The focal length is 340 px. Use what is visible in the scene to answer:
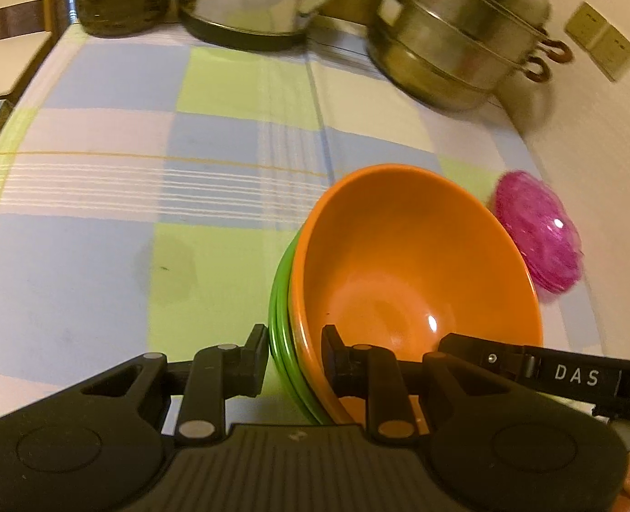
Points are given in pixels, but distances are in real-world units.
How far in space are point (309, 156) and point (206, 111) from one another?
0.428 feet

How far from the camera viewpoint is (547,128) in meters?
0.54

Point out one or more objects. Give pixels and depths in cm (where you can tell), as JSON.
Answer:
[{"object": "checked pastel tablecloth", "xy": [122, 257], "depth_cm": 25.4}, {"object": "glossy orange plastic bowl", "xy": [415, 279], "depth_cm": 20.7}, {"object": "green plastic bowls", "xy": [280, 325]}]

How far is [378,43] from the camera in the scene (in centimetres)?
47.0

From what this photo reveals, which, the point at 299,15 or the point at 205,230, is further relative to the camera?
the point at 299,15

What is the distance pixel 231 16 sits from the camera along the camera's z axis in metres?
0.38

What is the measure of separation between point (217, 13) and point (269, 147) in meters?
0.23

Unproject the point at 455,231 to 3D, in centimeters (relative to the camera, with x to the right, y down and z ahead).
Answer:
(8.2, -1.4, 18.8)

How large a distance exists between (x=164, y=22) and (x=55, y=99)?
0.754 feet

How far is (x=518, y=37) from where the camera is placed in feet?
1.19

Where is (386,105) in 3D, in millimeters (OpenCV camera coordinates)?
(108, -223, 467)

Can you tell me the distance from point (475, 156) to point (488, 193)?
72mm

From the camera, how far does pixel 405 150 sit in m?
0.43

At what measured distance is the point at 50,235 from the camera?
0.23 m

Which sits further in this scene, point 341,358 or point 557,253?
point 557,253

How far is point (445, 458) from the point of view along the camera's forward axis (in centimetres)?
5.1

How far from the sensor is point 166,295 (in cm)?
25.5

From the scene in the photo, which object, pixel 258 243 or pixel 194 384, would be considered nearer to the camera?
pixel 194 384
